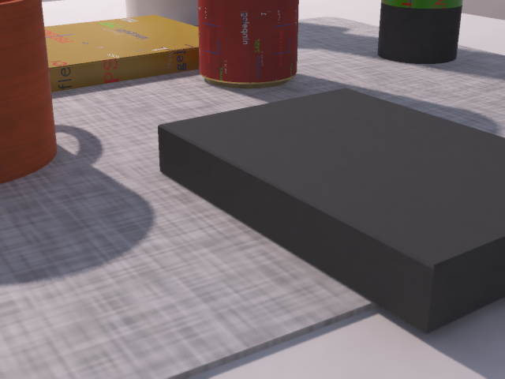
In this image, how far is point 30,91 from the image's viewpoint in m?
0.32

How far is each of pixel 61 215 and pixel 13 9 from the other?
9.0 centimetres

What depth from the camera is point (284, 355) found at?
210mm

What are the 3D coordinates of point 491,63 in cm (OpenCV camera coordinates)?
(17.7, -9.3, 54.2)

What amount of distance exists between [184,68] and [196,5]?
174mm

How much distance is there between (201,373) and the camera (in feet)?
0.66

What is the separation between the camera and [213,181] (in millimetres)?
297

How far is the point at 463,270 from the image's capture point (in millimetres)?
215

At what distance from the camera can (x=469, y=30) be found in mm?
678

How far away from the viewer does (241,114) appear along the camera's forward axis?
341 mm

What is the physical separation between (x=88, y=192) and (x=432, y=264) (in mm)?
162

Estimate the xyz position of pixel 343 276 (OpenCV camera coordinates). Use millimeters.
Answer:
(30, 29, 241)

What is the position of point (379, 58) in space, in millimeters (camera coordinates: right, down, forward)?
(96, -100, 558)

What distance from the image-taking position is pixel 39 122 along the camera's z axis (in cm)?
33.4

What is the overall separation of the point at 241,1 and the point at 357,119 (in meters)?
0.15

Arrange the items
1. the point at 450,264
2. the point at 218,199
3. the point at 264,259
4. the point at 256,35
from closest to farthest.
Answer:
the point at 450,264 → the point at 264,259 → the point at 218,199 → the point at 256,35

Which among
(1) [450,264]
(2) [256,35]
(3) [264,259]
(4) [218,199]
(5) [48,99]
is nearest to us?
(1) [450,264]

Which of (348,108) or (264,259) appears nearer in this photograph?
(264,259)

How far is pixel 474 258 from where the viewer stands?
217 millimetres

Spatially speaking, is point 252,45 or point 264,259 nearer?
point 264,259

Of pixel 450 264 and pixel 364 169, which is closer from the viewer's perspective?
pixel 450 264

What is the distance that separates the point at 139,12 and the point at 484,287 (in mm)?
525

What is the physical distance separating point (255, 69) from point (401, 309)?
0.27 m
